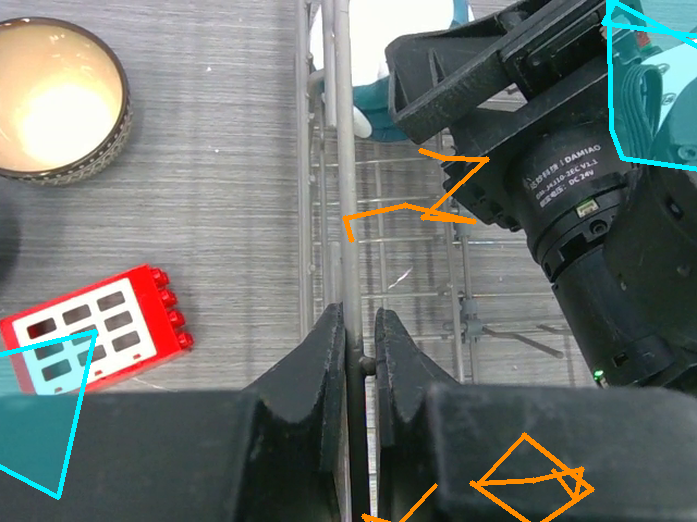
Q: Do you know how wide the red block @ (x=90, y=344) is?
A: 2.4 in
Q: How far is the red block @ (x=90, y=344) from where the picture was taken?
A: 11.7 in
